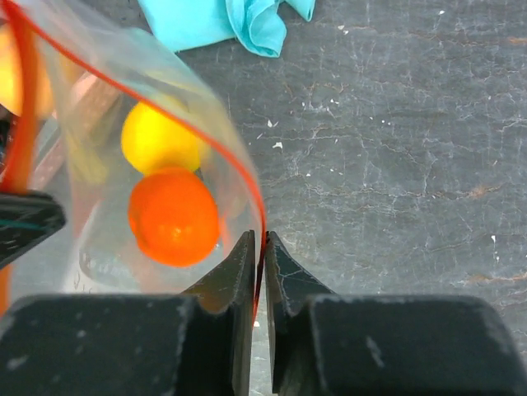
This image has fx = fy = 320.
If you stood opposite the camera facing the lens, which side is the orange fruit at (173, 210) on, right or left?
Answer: right
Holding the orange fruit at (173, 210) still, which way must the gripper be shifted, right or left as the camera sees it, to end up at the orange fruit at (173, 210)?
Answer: left
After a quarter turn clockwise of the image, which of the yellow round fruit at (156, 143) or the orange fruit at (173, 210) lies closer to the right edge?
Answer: the yellow round fruit
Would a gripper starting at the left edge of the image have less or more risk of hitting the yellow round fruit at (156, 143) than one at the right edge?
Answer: more
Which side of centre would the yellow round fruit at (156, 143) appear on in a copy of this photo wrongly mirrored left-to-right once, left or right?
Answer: right
